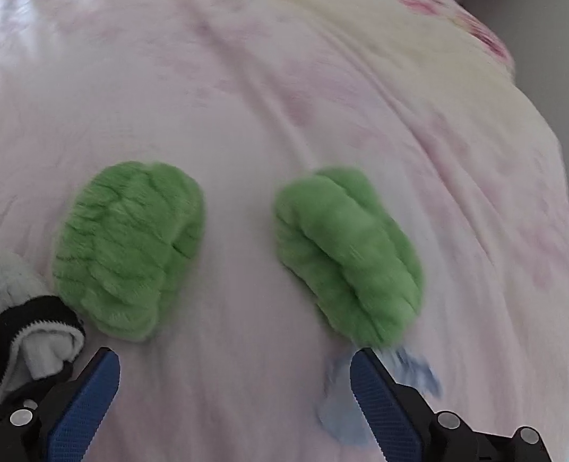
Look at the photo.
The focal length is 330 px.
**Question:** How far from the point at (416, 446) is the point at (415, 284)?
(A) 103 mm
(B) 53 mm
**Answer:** A

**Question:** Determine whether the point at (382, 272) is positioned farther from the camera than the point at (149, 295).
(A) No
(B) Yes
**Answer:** B

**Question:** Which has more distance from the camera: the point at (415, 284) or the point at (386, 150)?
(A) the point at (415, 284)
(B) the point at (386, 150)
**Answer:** B

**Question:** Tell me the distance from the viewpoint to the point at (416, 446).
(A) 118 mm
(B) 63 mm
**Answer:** B

